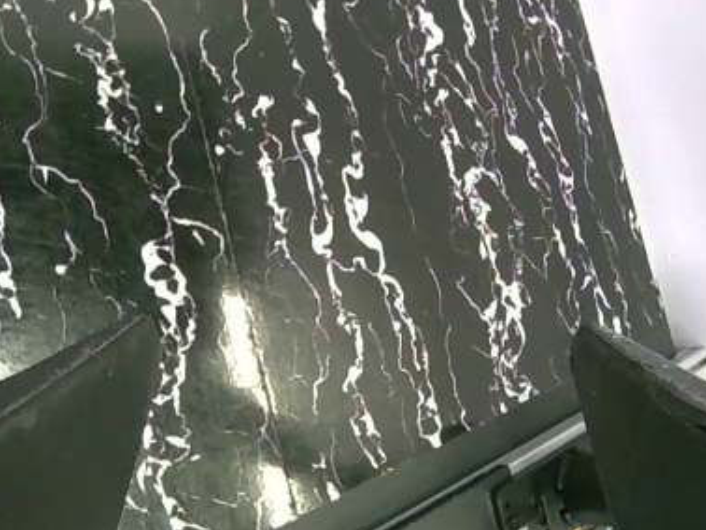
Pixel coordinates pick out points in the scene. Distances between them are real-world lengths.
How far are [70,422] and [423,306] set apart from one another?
49.7cm

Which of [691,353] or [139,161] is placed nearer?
[139,161]

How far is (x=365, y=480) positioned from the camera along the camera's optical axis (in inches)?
21.11

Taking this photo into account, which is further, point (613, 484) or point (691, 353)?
point (691, 353)

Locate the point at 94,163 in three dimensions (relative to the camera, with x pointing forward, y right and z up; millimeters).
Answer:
(450, -159, 63)

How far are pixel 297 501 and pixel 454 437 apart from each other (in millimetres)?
157

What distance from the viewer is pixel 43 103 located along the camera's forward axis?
0.437 metres

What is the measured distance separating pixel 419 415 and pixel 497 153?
0.262 metres

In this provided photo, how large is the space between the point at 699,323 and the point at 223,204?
0.632m

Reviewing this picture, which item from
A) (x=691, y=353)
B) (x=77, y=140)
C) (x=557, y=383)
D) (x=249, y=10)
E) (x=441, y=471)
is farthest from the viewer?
(x=691, y=353)

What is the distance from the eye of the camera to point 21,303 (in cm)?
41.3

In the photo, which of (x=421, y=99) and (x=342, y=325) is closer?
(x=342, y=325)

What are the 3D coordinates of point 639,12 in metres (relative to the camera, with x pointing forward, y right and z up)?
(0.828, 0.335, 0.295)

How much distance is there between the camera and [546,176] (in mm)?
726

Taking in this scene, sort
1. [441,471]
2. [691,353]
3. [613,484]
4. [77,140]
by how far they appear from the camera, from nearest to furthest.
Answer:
[613,484] → [77,140] → [441,471] → [691,353]

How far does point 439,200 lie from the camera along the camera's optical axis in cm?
62.8

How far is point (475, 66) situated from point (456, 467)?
36.7cm

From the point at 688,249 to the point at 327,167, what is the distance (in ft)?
1.671

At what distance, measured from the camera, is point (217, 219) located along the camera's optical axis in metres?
0.496

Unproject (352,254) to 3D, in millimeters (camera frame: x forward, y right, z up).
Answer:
(560, 0, 8)

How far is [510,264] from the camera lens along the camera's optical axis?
67.1cm

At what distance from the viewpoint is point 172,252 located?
1.549 feet

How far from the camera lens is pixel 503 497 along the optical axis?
606mm
